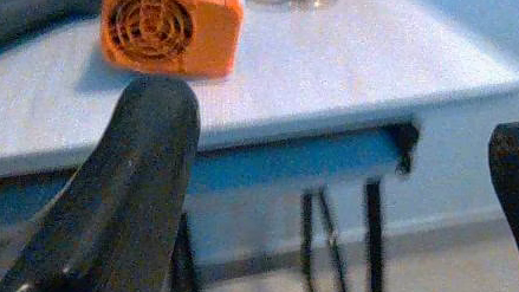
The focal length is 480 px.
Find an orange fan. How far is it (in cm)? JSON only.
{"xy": [173, 15], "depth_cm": 29.8}
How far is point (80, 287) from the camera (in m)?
0.06
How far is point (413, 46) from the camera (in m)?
0.35
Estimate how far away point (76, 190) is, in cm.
6.4
